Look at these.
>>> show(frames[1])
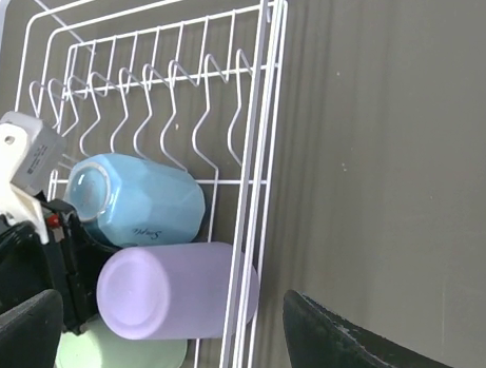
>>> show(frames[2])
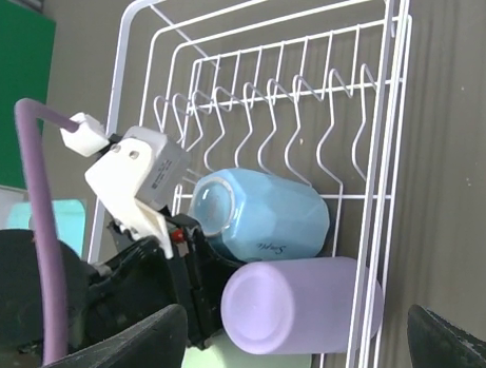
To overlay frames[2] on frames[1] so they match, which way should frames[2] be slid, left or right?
left
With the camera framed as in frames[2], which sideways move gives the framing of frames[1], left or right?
right
